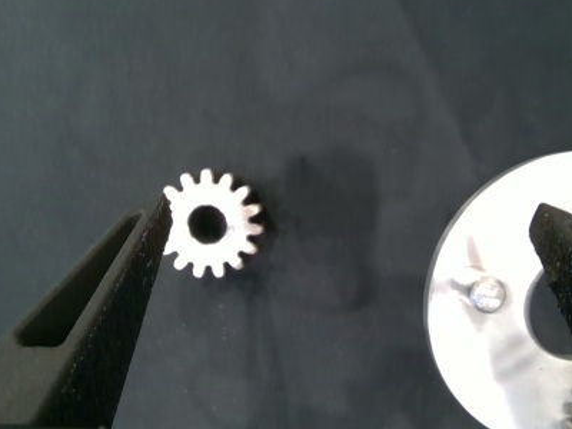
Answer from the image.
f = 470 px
How far does the camera sit from the loose silvery toothed gear @ x=213, y=222? A rough figure will do.

~20 cm

Which is at less depth: the spot at pixel x=109, y=276 or the spot at pixel x=259, y=62?

the spot at pixel x=109, y=276

I want to know how far the spot at pixel x=188, y=236 is from the camera. A rough figure will do.

~19 cm

What's the distance to the spot at pixel x=332, y=100 from the camera position? A rough figure will do.

~20 cm

